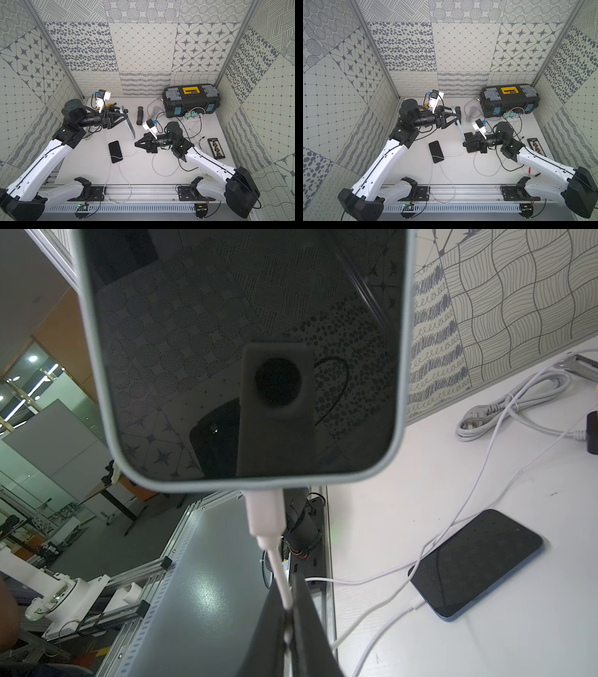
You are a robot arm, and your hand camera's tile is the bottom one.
- the spot at pixel (502, 320) distance from lens: 570 mm.
- relative depth the spot at pixel (413, 438) wrt the spot at pixel (110, 364): 511 mm.
- foreground pick, the spot at pixel (421, 500) vs the spot at pixel (183, 555): The spot at pixel (421, 500).
- spatial distance the spot at pixel (135, 600) to the spot at pixel (502, 320): 1114 mm.
- camera range to the spot at pixel (135, 600): 675 mm.
- measured distance the spot at pixel (56, 575) to the spot at pixel (183, 555): 411 mm.
- the spot at pixel (56, 575) range from camera: 733 mm.
